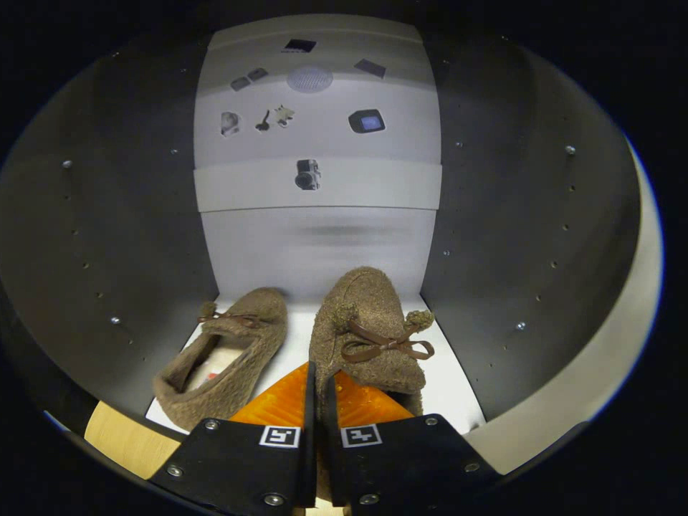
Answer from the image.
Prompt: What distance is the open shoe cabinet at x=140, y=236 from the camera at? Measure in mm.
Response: The camera is 164 millimeters from the open shoe cabinet at x=140, y=236.

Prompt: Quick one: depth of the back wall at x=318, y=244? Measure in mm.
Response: 314 millimeters, roughly.

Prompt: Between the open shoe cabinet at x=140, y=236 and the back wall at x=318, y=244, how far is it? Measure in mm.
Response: roughly 221 millimeters

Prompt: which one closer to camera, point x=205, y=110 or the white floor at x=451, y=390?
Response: The nearer one is the white floor at x=451, y=390.

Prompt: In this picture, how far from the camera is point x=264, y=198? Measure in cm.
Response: Looks like 28 centimeters.

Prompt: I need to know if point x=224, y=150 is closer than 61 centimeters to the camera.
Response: Yes.

